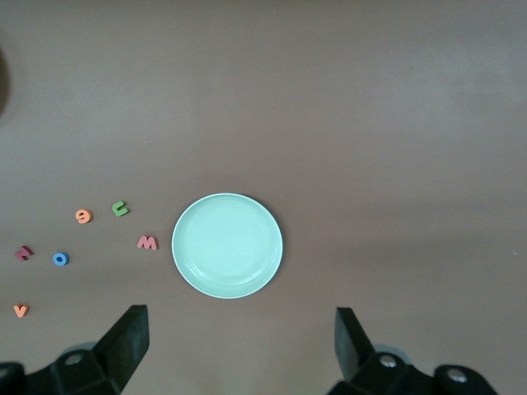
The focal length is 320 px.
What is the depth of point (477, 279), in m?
0.600
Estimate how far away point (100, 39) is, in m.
0.534
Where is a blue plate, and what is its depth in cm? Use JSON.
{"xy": [227, 246], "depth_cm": 59.0}
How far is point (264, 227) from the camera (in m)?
0.578
